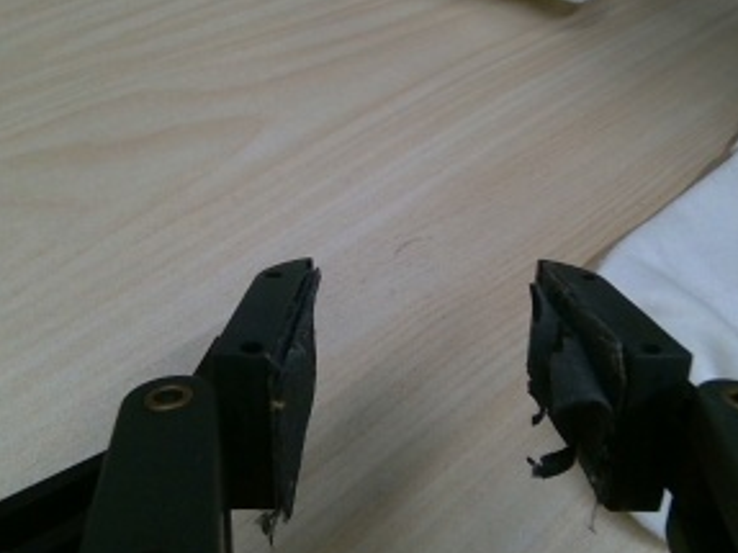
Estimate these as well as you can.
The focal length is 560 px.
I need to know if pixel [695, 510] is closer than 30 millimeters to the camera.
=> No
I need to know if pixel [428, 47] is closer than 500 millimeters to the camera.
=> Yes
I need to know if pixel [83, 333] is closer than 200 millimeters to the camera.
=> Yes
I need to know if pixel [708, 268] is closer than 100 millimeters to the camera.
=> No
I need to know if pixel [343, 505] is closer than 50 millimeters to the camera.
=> No
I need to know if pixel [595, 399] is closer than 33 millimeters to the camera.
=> No
